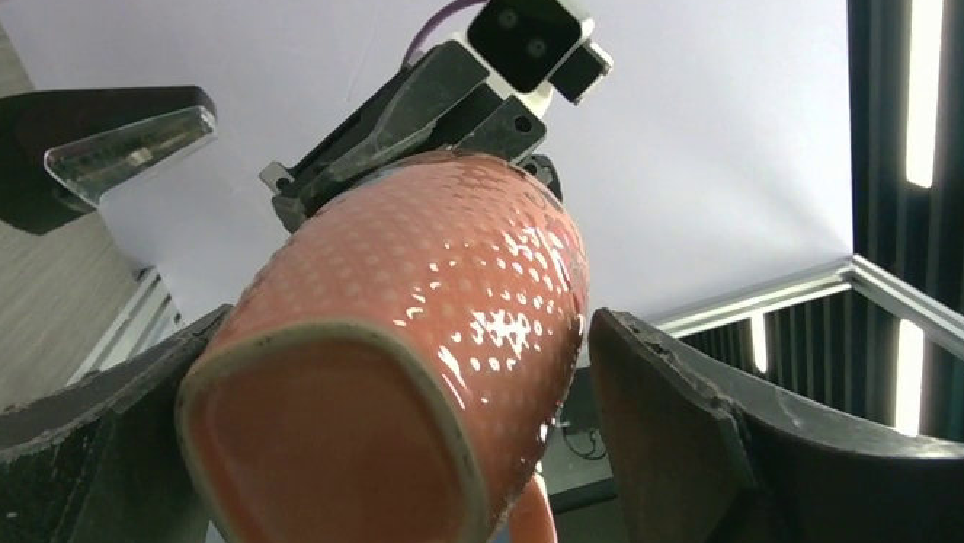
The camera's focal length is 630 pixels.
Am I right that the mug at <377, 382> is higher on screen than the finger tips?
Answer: no
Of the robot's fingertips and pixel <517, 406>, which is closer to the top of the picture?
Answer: the robot's fingertips
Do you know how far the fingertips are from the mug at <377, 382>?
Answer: approximately 0.057 meters
